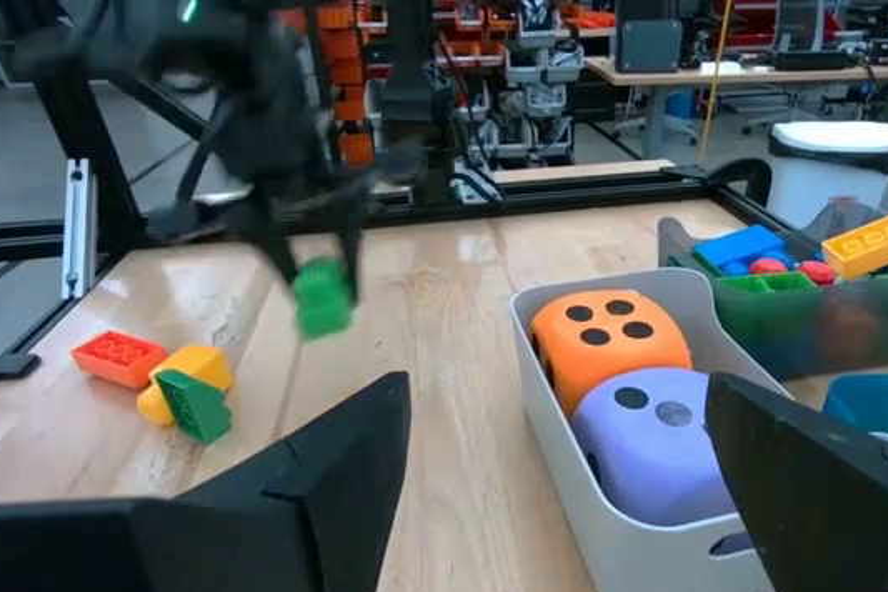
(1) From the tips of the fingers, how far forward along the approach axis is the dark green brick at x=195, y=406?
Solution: roughly 20.0 cm
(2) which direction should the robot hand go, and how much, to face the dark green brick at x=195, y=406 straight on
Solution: left 21.3 cm and down 12.6 cm
